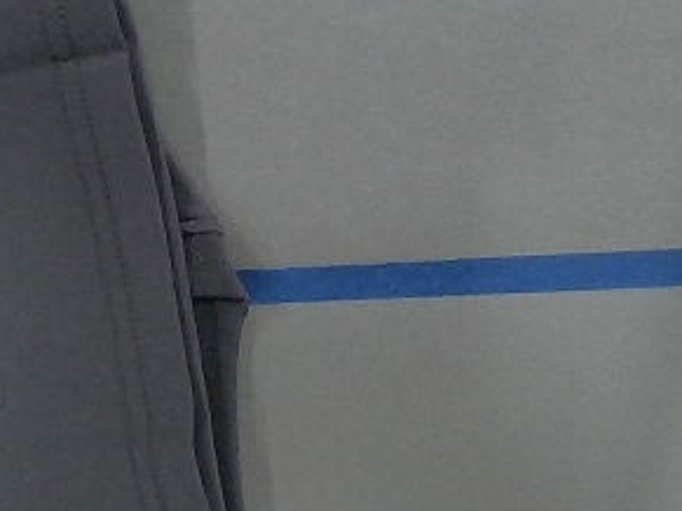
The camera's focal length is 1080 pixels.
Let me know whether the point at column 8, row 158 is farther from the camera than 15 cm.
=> yep
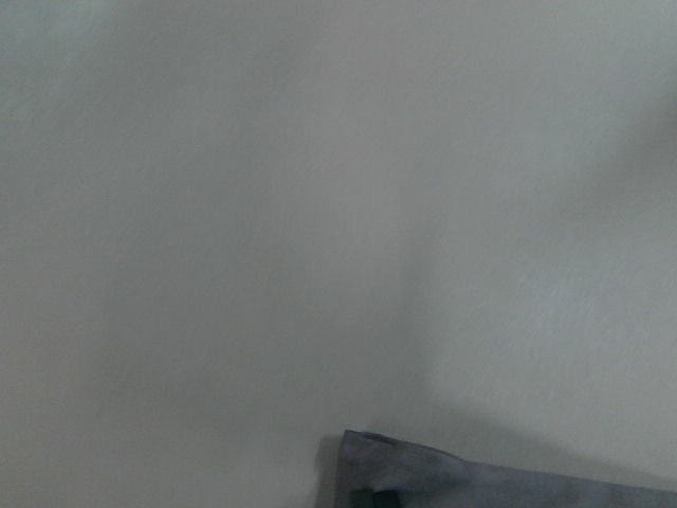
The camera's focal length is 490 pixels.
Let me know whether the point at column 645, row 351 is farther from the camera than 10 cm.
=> yep
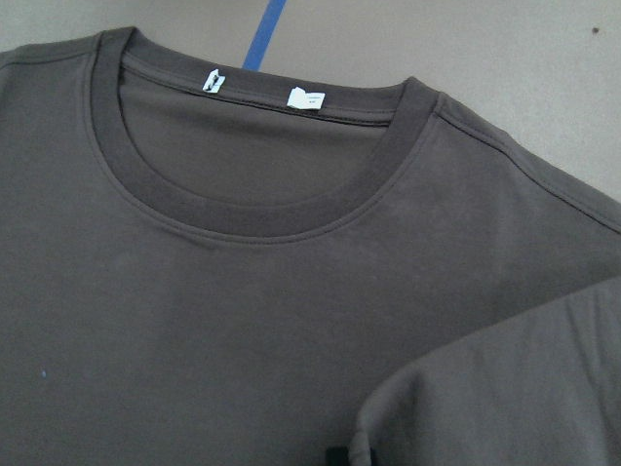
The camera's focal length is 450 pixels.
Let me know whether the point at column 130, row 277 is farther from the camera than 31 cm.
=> nope
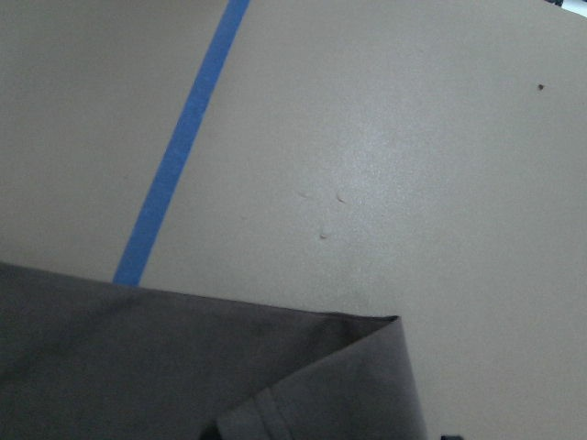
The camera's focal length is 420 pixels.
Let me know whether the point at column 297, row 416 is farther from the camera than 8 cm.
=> yep
